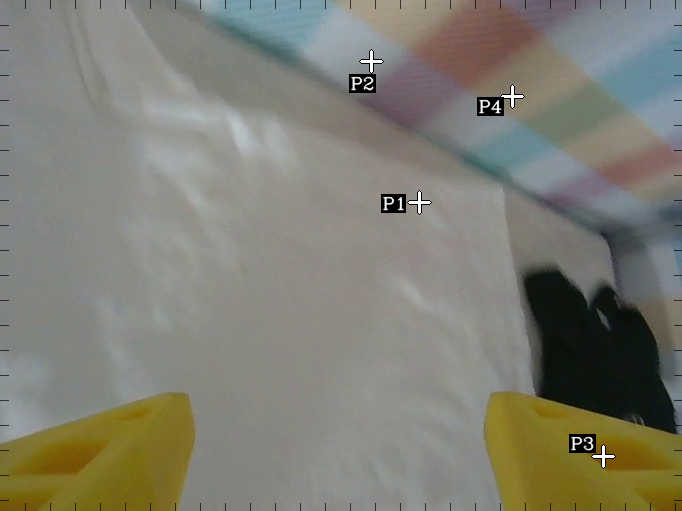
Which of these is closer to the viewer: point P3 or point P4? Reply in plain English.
The closer one is point P3.
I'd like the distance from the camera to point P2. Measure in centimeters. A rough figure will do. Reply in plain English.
Roughly 42 cm.
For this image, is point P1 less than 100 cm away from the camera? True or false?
True.
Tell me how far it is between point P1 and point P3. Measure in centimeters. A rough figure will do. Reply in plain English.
Looks like 42 cm.
